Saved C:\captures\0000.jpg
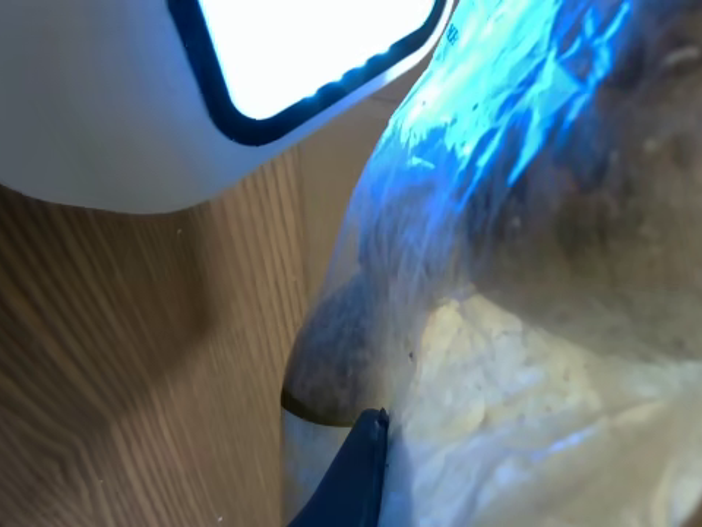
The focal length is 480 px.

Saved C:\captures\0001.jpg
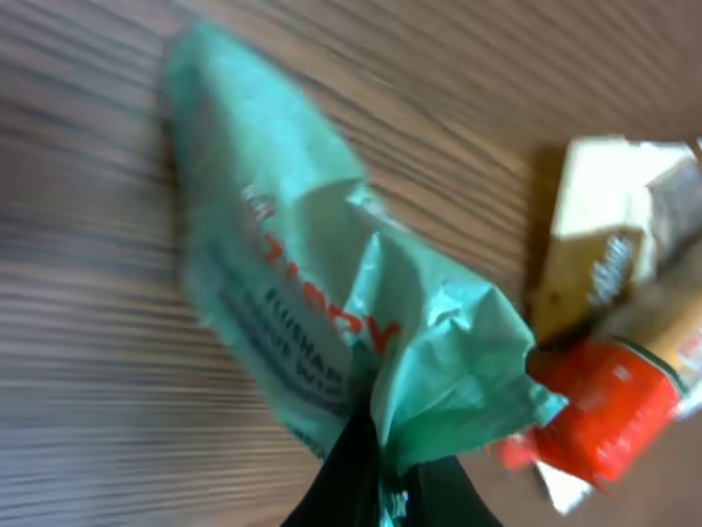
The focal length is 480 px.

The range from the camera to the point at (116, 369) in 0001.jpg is 6in.
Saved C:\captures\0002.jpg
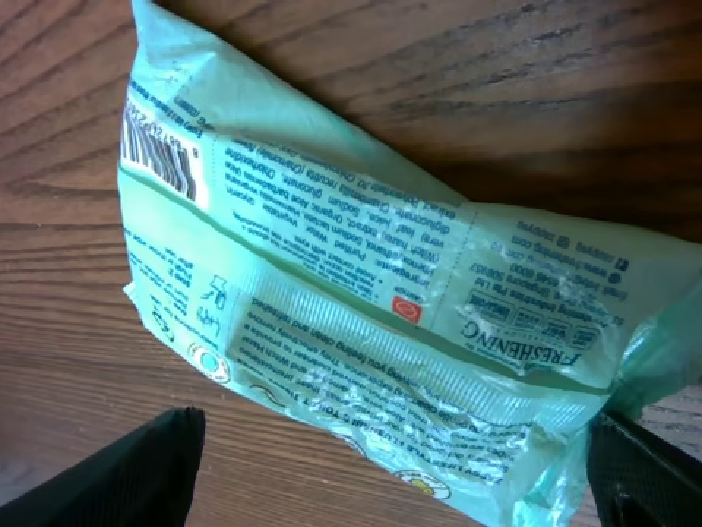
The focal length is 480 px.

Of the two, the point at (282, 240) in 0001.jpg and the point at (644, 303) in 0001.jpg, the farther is the point at (644, 303) in 0001.jpg.
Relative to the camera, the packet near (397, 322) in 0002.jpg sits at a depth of 3in.
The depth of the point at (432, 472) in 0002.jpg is 4in.
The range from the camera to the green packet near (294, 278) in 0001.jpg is 4in.
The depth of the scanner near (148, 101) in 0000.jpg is 4in.
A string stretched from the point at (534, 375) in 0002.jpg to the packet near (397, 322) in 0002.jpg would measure 1in.
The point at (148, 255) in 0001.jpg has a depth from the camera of 6in.
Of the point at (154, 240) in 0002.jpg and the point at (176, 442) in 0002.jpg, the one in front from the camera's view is the point at (176, 442) in 0002.jpg.
